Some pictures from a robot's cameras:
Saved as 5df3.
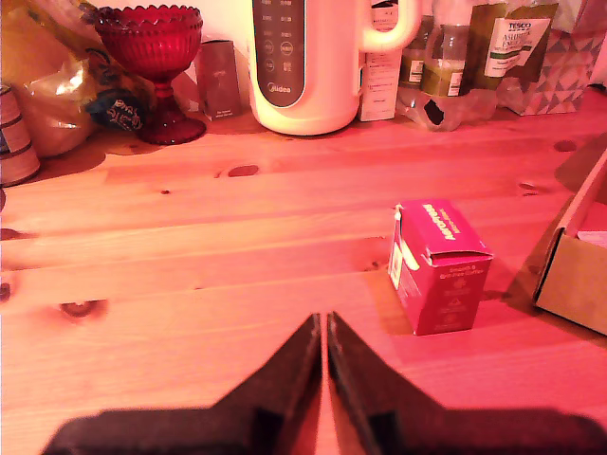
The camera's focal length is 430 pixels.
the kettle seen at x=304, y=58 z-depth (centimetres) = 54.8
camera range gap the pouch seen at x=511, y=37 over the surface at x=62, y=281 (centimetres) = 20.1
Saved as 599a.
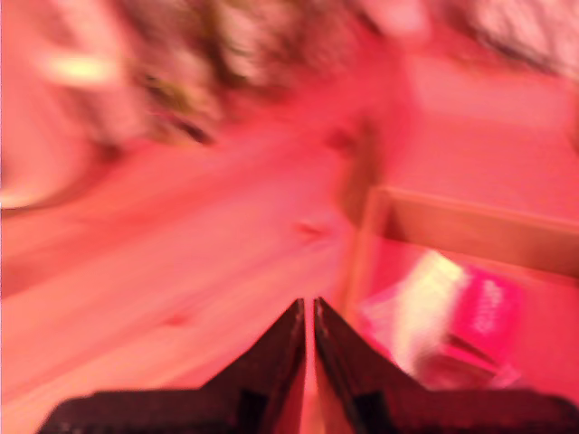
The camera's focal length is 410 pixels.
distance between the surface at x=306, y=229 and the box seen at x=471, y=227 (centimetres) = 15.9
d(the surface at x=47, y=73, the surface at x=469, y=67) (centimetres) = 49.8
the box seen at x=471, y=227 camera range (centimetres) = 35.8
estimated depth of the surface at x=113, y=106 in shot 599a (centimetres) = 46.5
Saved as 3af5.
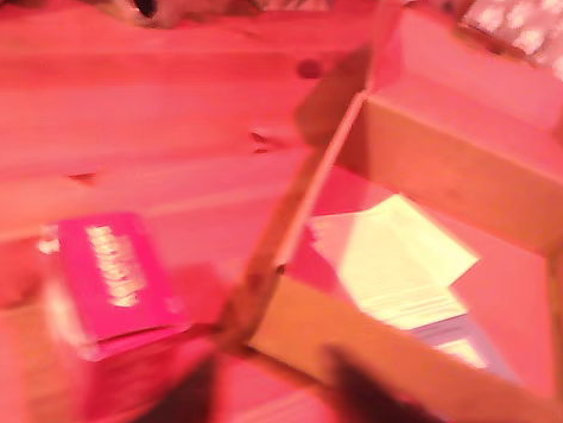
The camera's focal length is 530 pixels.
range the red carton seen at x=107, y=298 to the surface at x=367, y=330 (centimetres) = 12.6
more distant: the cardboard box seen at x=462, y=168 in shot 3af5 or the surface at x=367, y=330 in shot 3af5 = cardboard box seen at x=462, y=168 in shot 3af5
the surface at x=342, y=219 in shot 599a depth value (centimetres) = 43.8
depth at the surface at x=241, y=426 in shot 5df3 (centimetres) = 5.5
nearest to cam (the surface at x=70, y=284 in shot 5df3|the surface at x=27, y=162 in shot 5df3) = surface at x=70, y=284 in shot 5df3
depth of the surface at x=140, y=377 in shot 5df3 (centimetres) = 29.0
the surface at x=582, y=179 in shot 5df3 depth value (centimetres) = 49.9
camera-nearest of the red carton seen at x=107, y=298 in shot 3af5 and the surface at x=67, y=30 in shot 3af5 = red carton seen at x=107, y=298 in shot 3af5
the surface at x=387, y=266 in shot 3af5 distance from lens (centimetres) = 37.9
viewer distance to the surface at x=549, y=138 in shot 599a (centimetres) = 48.1
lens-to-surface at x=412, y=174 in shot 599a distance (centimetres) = 45.1
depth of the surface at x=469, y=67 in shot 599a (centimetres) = 55.0
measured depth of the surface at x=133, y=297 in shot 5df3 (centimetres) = 35.3
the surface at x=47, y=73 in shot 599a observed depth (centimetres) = 37.9
